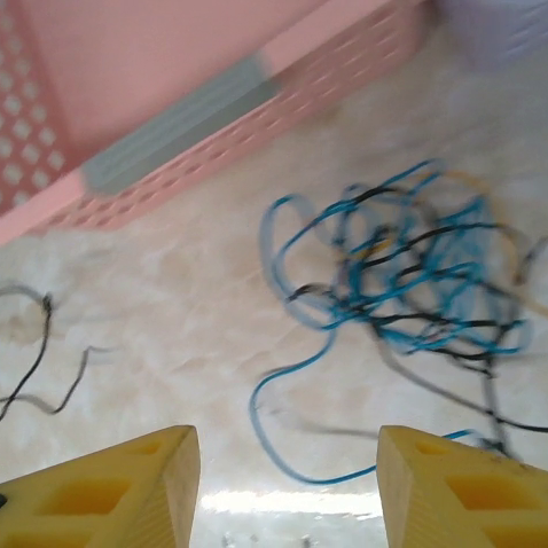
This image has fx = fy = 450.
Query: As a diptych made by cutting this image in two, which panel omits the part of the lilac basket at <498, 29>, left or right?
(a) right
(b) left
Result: b
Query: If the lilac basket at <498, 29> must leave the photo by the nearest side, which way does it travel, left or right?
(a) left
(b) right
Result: b
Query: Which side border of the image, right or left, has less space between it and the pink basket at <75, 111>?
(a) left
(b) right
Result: a
